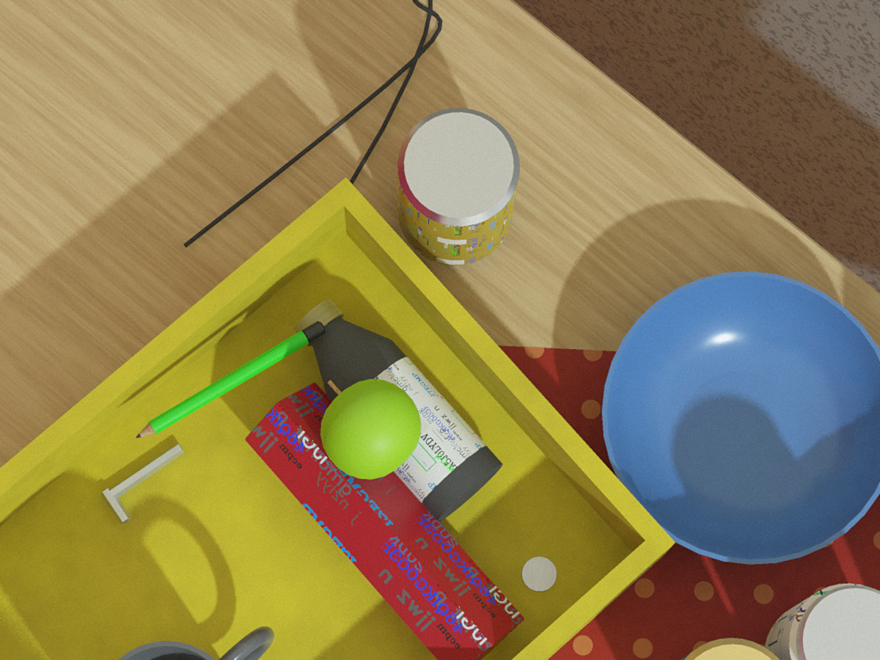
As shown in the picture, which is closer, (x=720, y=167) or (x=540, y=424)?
(x=540, y=424)

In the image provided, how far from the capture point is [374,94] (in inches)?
63.21

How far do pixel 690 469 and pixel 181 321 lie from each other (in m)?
0.333

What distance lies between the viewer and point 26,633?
5.019 feet

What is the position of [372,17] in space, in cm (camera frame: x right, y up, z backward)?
(-4.4, 20.5, -161.9)

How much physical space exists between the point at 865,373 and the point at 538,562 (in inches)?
9.28

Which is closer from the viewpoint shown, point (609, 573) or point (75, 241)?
point (609, 573)

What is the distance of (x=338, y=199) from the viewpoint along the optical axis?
4.973 feet

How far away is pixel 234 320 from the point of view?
5.090 feet

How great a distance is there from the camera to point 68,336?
1572 millimetres

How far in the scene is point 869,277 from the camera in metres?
2.258

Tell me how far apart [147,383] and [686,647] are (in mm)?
372

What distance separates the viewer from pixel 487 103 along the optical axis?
160.8 centimetres

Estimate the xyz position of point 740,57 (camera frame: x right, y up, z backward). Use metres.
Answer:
(0.247, 0.224, -2.031)

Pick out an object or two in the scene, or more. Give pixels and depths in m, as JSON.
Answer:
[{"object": "pen", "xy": [233, 379], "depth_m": 1.503}]

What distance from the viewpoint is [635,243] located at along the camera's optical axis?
1.591 m

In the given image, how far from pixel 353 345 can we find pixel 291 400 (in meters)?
0.051
